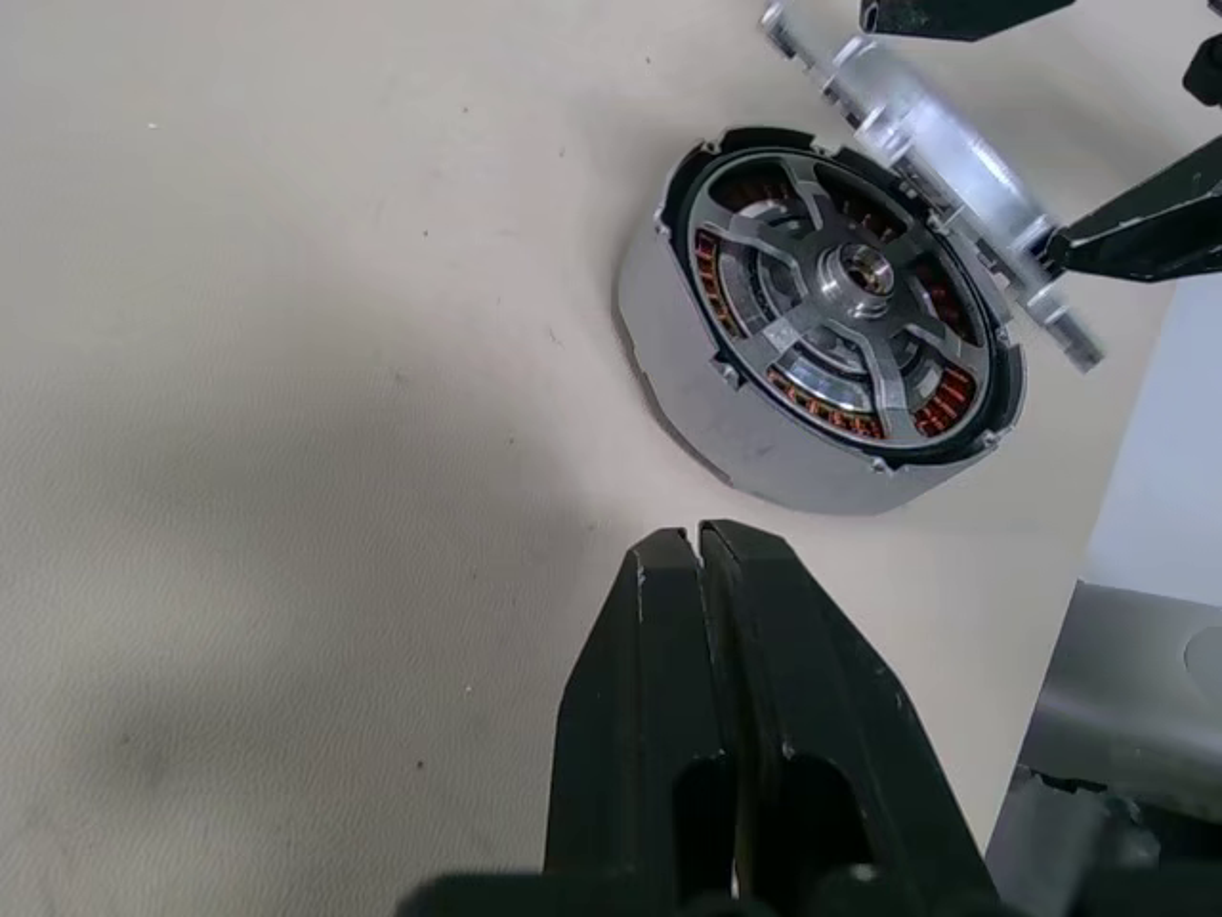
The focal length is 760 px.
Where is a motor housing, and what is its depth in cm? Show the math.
Position in the image: (709, 404)
Edge pixels: (671, 174), (945, 480)
Size in the image = sqrt((945 - 671)^2 + (480 - 174)^2) = 411 px
Actual size ≈ 8.3 cm
Distance = focal length * actual size / size in the image = 760 * 8.3 / 411 = 15.3 cm
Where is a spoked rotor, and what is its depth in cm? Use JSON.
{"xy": [842, 283], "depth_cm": 15.5}
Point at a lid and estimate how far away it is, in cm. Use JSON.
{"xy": [930, 149], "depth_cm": 12.3}
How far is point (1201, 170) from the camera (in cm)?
11.2
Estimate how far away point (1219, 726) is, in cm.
27.3
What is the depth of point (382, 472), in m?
0.12
